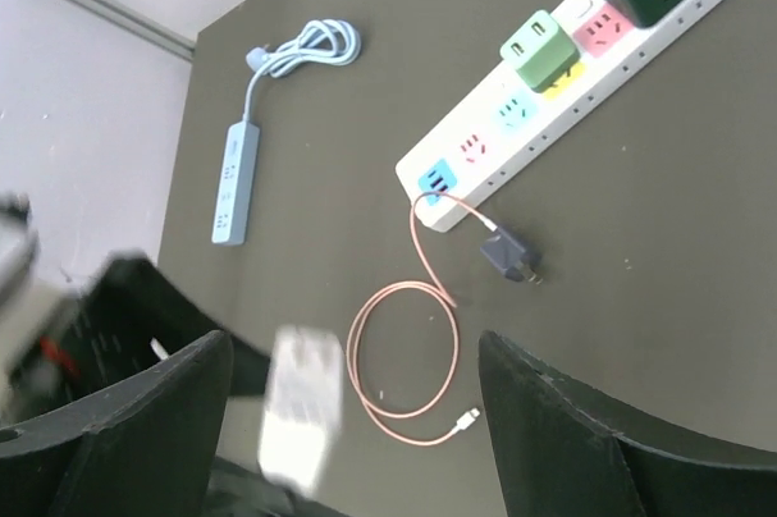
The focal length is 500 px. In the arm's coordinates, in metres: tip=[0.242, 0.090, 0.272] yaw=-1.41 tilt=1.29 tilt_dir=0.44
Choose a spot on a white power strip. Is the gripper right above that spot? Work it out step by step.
White power strip: pixel (561, 101)
Going straight down, the gripper lands at: (623, 390)
Offset right in the picture ≈ -0.004 m
Offset up in the picture ≈ 0.209 m
Picture right, in the arm's axes = (cos(yaw), sin(yaw)) = (cos(-1.41), sin(-1.41)) = (0.160, -0.987)
Picture up, in the arm's axes = (-sin(yaw), cos(yaw)) = (0.987, 0.160)
Move = offset right × picture right + offset up × picture up = -0.004 × (0.160, -0.987) + 0.209 × (0.987, 0.160) = (0.206, 0.037) m
Target = tip + move = (0.242, 0.090) + (0.206, 0.037) = (0.448, 0.127) m
Distance to move = √(0.206² + 0.037²) = 0.209 m
Lined up (within 0.02 m)? 0.209 ≥ 0.02, so no
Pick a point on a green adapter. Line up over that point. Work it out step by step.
Green adapter: pixel (535, 50)
Going straight down, the gripper lands at: (623, 390)
Offset right in the picture ≈ -0.001 m
Offset up in the picture ≈ 0.225 m
Picture right, in the arm's axes = (cos(yaw), sin(yaw)) = (cos(-1.41), sin(-1.41)) = (0.160, -0.987)
Picture up, in the arm's axes = (-sin(yaw), cos(yaw)) = (0.987, 0.160)
Move = offset right × picture right + offset up × picture up = -0.001 × (0.160, -0.987) + 0.225 × (0.987, 0.160) = (0.222, 0.037) m
Target = tip + move = (0.242, 0.090) + (0.222, 0.037) = (0.464, 0.127) m
Distance to move = √(0.222² + 0.037²) = 0.225 m
Lined up to begin with (within 0.02 m)? 0.225 ≥ 0.02, so no
